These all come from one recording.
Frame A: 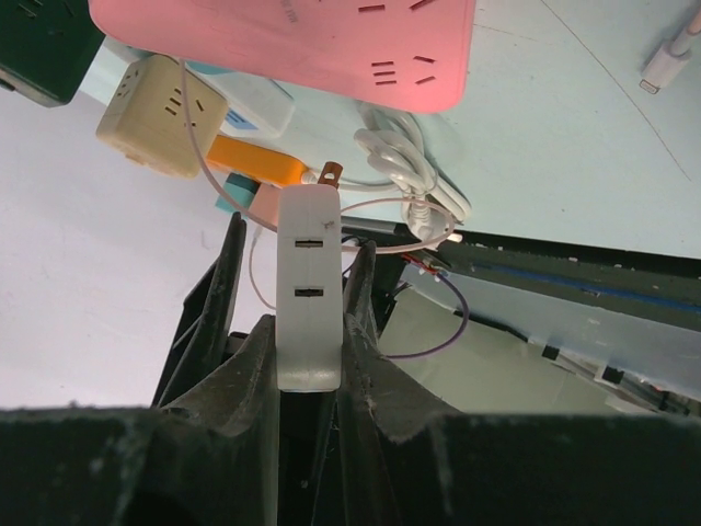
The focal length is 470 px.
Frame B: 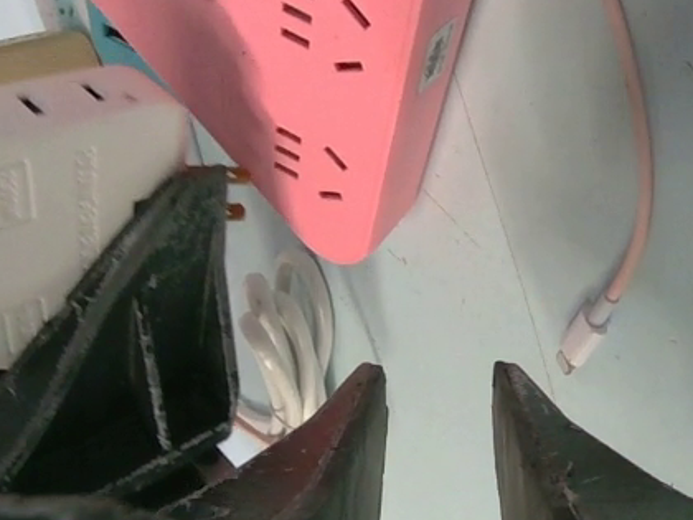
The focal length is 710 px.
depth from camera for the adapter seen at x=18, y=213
~151 mm.
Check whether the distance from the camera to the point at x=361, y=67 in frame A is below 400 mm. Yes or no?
Yes.
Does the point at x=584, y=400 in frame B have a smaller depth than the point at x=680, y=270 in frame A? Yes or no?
Yes.
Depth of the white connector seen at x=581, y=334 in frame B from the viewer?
~173 mm.
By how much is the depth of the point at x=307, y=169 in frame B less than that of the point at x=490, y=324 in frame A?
830 mm.
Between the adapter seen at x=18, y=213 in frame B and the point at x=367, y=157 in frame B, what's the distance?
~76 mm.
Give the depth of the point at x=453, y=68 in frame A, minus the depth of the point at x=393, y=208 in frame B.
-35 mm.
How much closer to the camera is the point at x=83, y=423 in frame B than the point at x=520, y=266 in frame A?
301 mm.
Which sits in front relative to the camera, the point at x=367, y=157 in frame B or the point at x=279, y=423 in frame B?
The point at x=367, y=157 in frame B.
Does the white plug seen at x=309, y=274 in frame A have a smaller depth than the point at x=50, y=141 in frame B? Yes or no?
Yes.
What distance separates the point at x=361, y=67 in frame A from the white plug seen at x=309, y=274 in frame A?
~84 mm.
